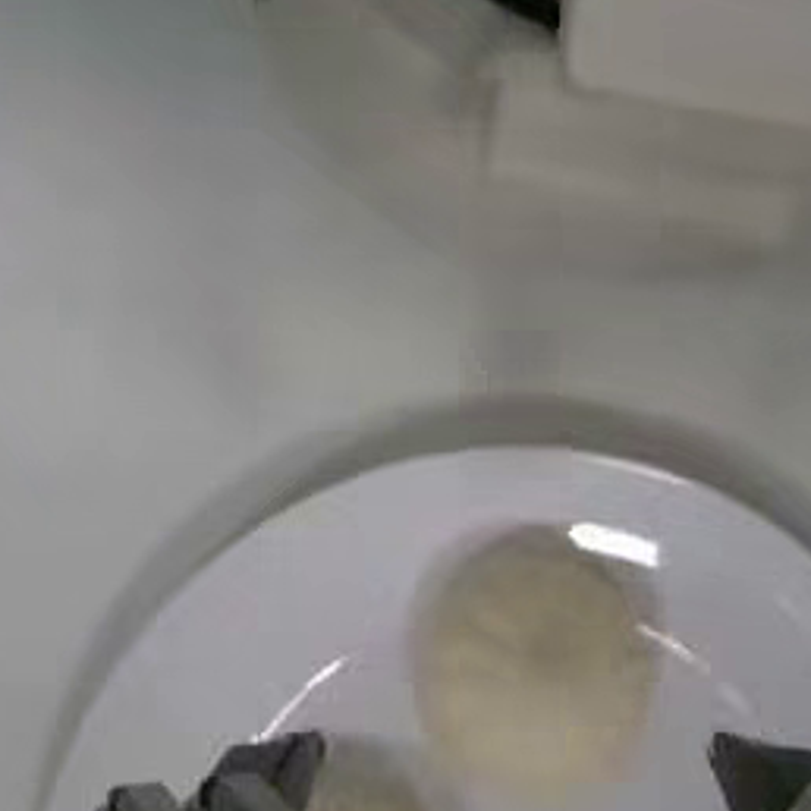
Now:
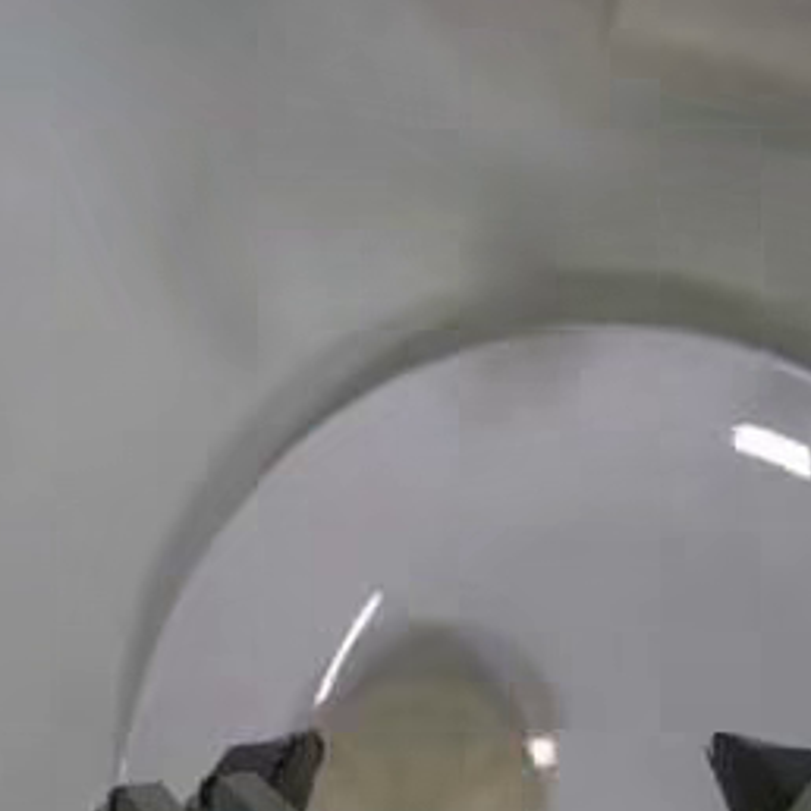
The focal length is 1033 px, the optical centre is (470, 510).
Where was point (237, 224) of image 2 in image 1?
[176, 357]
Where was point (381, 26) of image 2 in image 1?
[316, 180]
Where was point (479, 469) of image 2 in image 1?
[401, 587]
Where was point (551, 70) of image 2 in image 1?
[472, 220]
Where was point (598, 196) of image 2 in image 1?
[517, 332]
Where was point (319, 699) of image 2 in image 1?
out of view
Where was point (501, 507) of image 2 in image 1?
[422, 623]
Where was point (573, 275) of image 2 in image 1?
[493, 404]
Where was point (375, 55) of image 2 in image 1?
[310, 205]
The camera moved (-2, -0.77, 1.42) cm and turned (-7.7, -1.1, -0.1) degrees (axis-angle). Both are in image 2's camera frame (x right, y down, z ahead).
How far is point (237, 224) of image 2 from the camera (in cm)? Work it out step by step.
Match in image 1: (176, 357)
Lens distortion: small
Corrected for the turn = (176, 357) rotated by (7.7, 1.1, 0.1) degrees = (189, 212)
Parallax in x = 189 - 237 = -48 px
Pixels from centre = 189 - 470 = -281 px
Depth = (focal length * move right - pixels from centre * move ahead) / parallax = (1033 * (-2) - (-281) * 1.42) / (-48) = (-2066 - (-399.02)) / (-48) = -1666.98 / (-48) = 34.7 cm
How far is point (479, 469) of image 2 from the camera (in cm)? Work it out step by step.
Match in image 1: (401, 587)
Lens distortion: small
Corrected for the turn = (401, 587) rotated by (7.7, 1.1, 0.1) degrees = (421, 448)
Parallax in x = 421 - 479 = -58 px
Pixels from centre = 421 - 470 = -49 px
Depth = (focal length * move right - pixels from centre * move ahead) / parallax = (1033 * (-2) - (-49) * 1.42) / (-58) = (-2066 - (-69.58)) / (-58) = -1996.42 / (-58) = 34.4 cm
